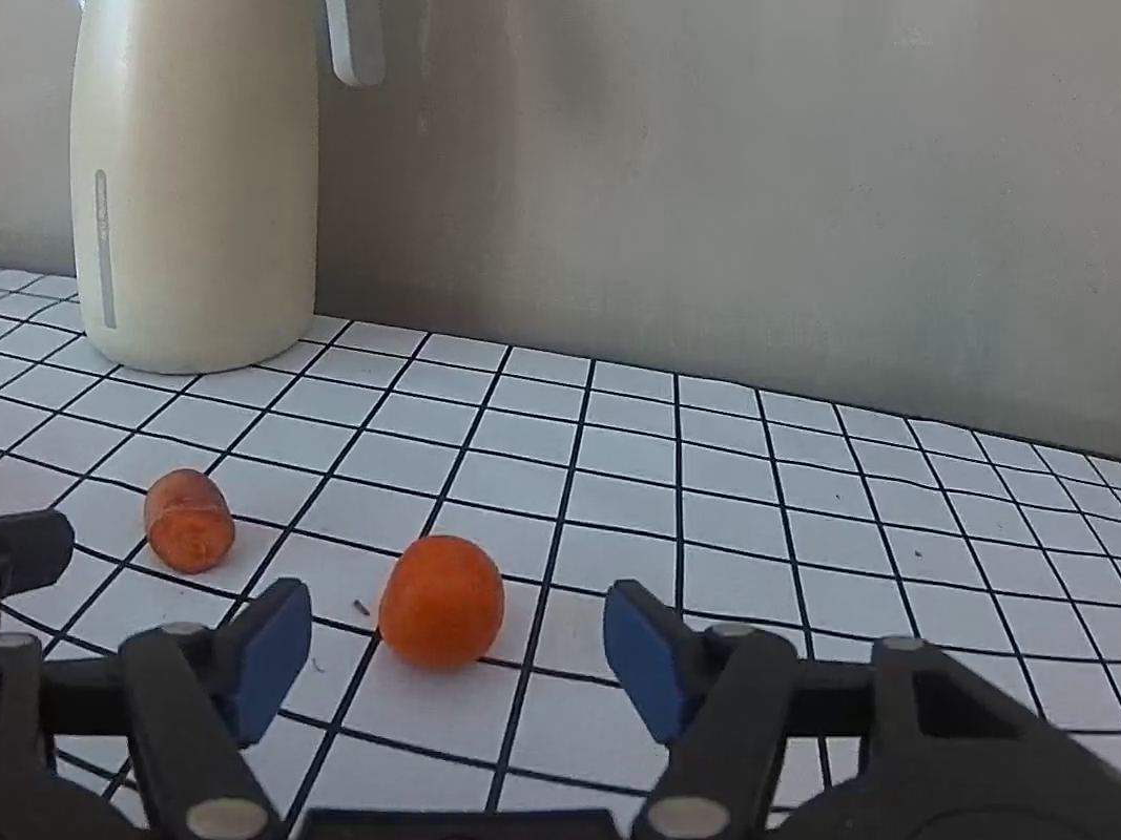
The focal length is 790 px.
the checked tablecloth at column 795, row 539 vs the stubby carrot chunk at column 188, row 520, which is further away It's the checked tablecloth.
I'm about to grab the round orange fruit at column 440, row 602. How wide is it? About 37 millimetres across.
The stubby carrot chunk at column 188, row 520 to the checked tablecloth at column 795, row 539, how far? Approximately 236 millimetres.
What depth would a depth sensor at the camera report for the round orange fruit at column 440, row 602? The round orange fruit at column 440, row 602 sits about 216 millimetres away.
